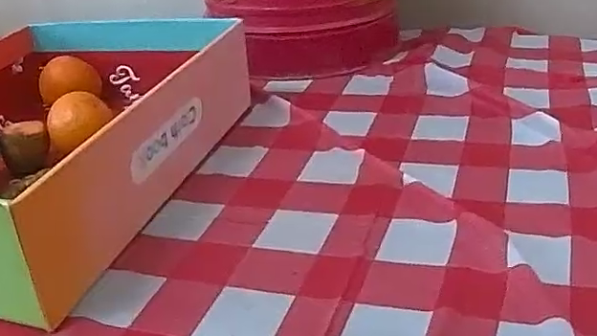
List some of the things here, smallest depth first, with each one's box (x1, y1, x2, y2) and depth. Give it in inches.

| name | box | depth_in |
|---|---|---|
| orange fruit | [47, 91, 113, 157] | 14.7 |
| orange fruit | [38, 56, 102, 106] | 17.3 |

